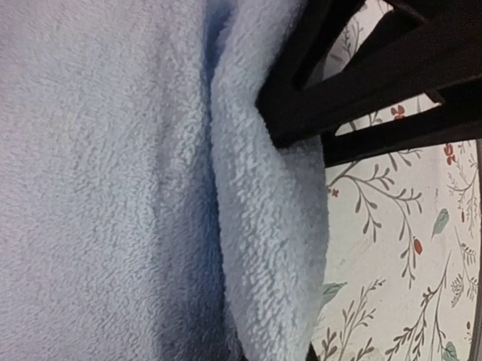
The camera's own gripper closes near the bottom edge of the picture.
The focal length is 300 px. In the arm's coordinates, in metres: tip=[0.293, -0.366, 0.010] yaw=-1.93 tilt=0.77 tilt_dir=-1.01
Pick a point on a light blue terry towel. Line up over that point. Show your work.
Light blue terry towel: pixel (161, 252)
Where the gripper would land: (271, 342)
Error right in the image ≈ -0.037 m
Error up in the image ≈ 0.034 m
Image right, in the arm's axes = (cos(yaw), sin(yaw)) = (cos(-1.93), sin(-1.93)) = (-0.352, -0.936)
Image up, in the arm's axes = (-sin(yaw), cos(yaw)) = (0.936, -0.352)
Move = error right · image right + error up · image up = -0.037 · (-0.352, -0.936) + 0.034 · (0.936, -0.352) = (0.045, 0.023) m
Target = tip + move = (0.293, -0.366) + (0.045, 0.023) = (0.338, -0.343) m
Distance to move = √(0.045² + 0.023²) = 0.051 m
Lined up already (within 0.02 m)? 0.051 ≥ 0.02, so no
